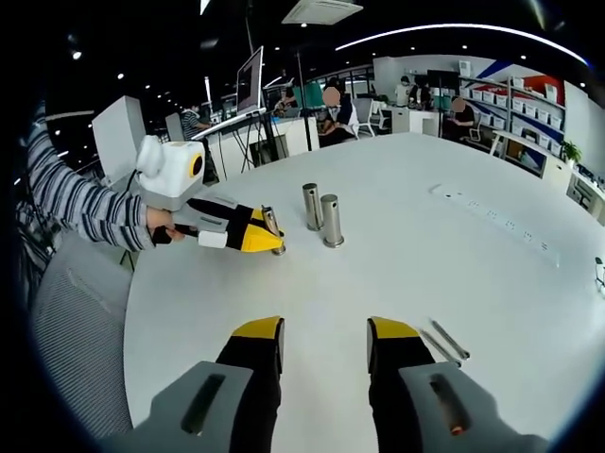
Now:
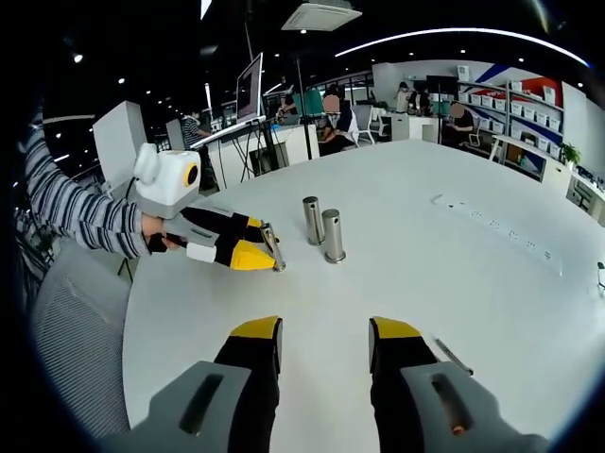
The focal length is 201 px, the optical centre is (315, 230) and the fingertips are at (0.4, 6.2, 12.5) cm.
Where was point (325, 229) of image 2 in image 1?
[324, 214]
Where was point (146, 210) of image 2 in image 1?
[150, 203]
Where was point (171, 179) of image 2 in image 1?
[176, 171]
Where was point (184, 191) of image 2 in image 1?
[189, 182]
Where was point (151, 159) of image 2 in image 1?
[155, 150]
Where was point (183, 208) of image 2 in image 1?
[188, 199]
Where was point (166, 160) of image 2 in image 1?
[171, 152]
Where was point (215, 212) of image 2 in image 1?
[219, 204]
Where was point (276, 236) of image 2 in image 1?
[277, 220]
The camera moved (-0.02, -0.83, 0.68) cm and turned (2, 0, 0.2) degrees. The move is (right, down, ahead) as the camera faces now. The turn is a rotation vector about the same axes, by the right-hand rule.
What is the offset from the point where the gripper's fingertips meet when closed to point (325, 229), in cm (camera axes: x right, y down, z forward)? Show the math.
In image 1: (324, 214)
Lens distortion: small
Corrected for the turn = (324, 214) rotated by (-2, 0, -0.2) degrees = (324, 221)
Shift in y = 221 − 229 = -8 px, too small to triangulate
Depth ≈ 22.0 cm
Right of the camera = (x − centre x) × depth / focal length = (325 − 315) × 22.0 / 201 = 1.1 cm
Down from the camera = (y − centre y) × depth / focal length = (229 − 230) × 22.0 / 201 = -0.1 cm
From the fingertips = (right, down, depth) − fingertips = (1.1, -0.1, 22.0) − (0.4, 6.2, 12.5) = (0.7, -6.3, 9.5) cm
Between the fingers? no
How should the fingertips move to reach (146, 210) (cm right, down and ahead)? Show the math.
In image 1: (150, 203)
Lens distortion: too large to triangulate
Depth ≈ 15.7 cm
Right of the camera ≈ -18.2 cm
Down from the camera ≈ -2.2 cm
From the fingertips = (right, down, depth) − fingertips = (-18.2, -2.2, 15.7) − (0.4, 6.2, 12.5) = (-18.6, -8.4, 3.2) cm
Between the fingers? no
